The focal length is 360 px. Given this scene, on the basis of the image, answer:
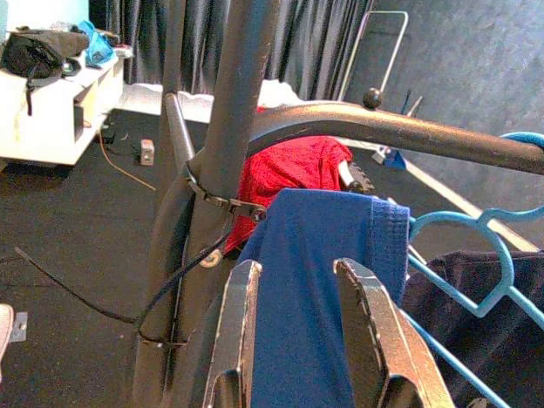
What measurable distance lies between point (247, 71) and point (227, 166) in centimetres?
3.6

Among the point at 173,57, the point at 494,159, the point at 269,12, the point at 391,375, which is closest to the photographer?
the point at 391,375

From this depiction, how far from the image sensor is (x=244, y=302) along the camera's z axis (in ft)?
0.280

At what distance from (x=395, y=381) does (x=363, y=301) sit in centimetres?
2.2

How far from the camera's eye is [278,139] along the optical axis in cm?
16.0

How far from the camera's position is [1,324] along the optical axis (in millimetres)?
662

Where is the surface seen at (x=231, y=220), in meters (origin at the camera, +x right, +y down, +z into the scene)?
(-0.017, 0.007, 0.148)

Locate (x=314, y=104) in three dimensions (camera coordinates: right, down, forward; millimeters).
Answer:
(20, -46, 164)

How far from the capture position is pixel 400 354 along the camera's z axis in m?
0.069

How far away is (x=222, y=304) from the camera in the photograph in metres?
0.084

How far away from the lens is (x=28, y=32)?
1597 millimetres

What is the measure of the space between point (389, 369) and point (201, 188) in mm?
103

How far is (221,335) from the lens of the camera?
2.98 inches

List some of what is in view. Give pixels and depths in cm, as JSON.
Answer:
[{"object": "post", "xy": [237, 124], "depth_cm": 13.2}]

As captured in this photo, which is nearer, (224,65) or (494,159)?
(224,65)

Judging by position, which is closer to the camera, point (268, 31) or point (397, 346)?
point (397, 346)

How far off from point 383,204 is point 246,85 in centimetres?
14.5

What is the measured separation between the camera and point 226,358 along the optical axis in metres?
0.070
